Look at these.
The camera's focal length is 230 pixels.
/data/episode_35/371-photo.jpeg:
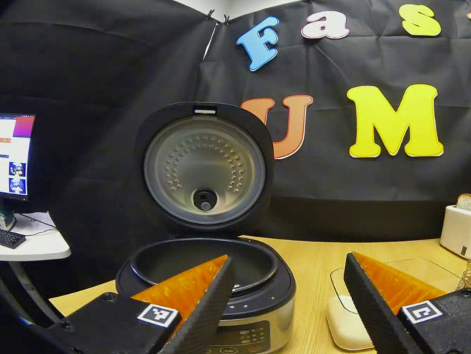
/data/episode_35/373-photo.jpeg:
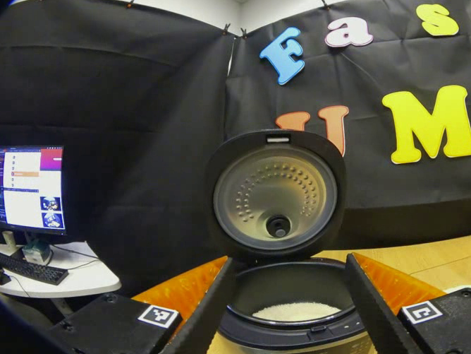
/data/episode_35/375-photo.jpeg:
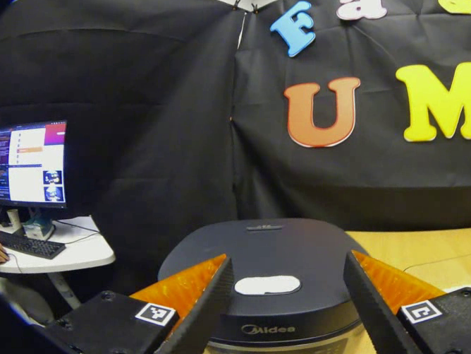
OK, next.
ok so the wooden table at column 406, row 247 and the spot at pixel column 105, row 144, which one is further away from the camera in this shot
The spot at pixel column 105, row 144
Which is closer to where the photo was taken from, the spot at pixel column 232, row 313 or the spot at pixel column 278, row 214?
The spot at pixel column 232, row 313
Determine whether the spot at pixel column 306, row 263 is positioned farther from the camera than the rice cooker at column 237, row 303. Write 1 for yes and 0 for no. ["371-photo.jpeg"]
1
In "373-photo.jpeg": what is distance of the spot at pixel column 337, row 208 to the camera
0.339 metres
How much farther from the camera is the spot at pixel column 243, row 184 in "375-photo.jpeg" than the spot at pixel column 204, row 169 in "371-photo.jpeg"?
0.648 metres
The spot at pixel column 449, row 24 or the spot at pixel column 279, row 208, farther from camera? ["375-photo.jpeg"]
The spot at pixel column 279, row 208
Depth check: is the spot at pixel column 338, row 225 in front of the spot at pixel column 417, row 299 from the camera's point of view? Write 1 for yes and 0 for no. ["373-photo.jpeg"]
0
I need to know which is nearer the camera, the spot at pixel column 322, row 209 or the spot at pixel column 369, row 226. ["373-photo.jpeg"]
The spot at pixel column 322, row 209
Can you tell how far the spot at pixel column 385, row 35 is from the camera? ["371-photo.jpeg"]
0.538 metres
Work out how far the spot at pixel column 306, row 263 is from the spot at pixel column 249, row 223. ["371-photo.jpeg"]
0.315 metres
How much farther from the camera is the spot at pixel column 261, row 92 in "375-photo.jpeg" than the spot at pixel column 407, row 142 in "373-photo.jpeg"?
0.348 metres
